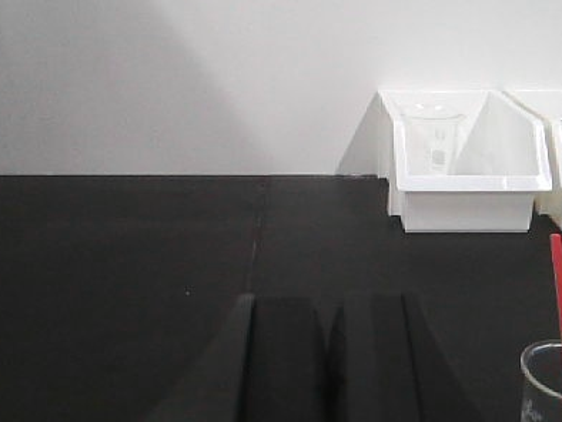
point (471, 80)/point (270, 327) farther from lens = point (471, 80)
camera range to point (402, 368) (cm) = 9.4
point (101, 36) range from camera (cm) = 85.2
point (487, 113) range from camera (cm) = 83.7
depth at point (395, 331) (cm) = 10.2
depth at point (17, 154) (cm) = 90.3
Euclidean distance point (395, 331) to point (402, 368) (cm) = 0.9
